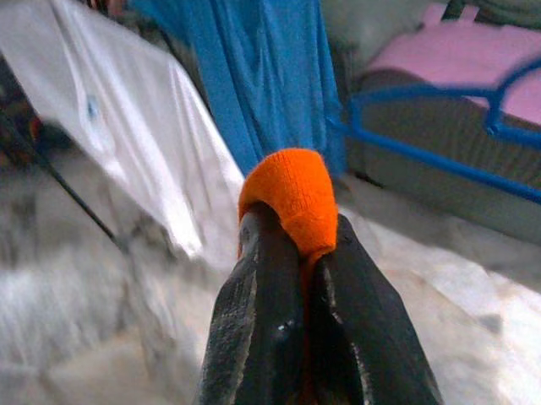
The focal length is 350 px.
the spot at (258, 242) distance to camera:
6.8 centimeters
camera-to-spot at (236, 132) distance:
85.3 centimeters
the spot at (162, 391) range from camera:
79.3 centimeters
